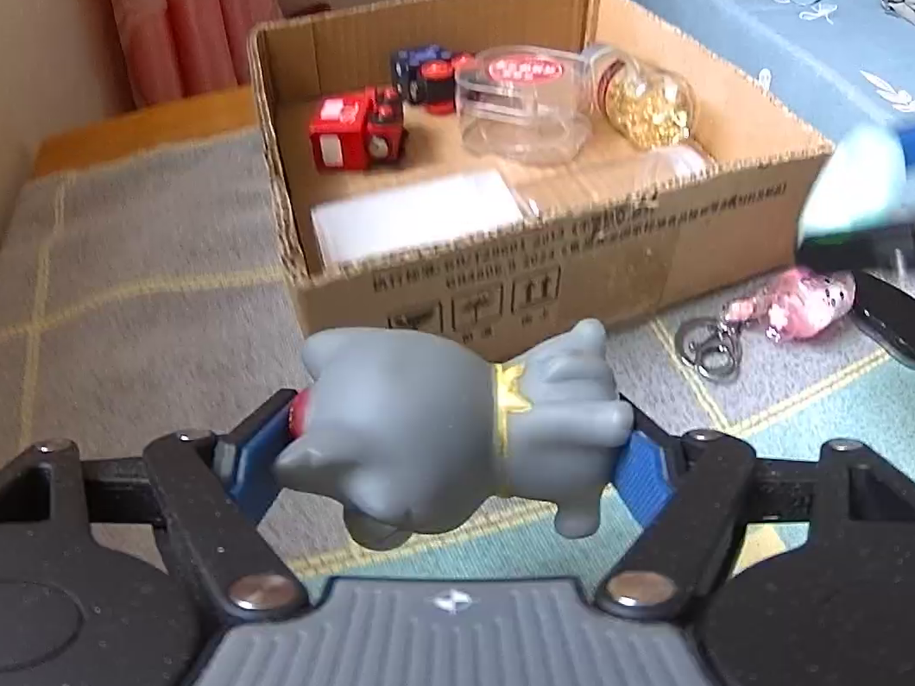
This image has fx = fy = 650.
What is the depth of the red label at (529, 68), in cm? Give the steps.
Real size ≈ 4.4 cm
Edges: (488, 68), (564, 68)
Size in the image = 564 − 488 = 76 px
Depth = focal length × real size / size in the image = 650 × 4.4 / 76 = 37.6 cm
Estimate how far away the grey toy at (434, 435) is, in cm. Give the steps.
Real size ≈ 6.5 cm
Edges: (292, 441), (630, 428)
Size in the image = √((630 − 292)² + (441 − 428)²) = 338 px
Depth = focal length × real size / size in the image = 650 × 6.5 / 338 = 12.5 cm
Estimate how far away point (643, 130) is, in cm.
35.3
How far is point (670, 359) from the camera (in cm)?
27.7
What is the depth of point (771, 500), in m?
0.08
